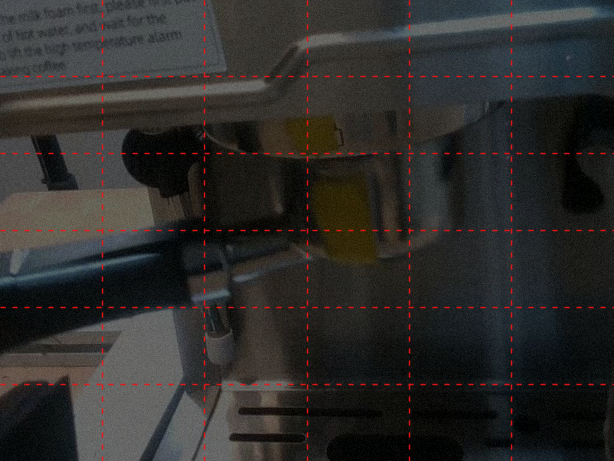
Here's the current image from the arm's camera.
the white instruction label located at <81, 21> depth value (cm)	14.7
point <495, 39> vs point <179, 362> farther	point <179, 362>
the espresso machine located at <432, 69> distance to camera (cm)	14.0
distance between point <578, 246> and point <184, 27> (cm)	19.1
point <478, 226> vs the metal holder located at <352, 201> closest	metal holder located at <352, 201>
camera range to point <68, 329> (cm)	19.6
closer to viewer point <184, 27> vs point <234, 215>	point <184, 27>
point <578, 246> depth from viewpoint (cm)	27.4
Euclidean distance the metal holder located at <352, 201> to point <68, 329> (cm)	8.7
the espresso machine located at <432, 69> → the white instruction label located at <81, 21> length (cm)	7.3
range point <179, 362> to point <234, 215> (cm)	11.3
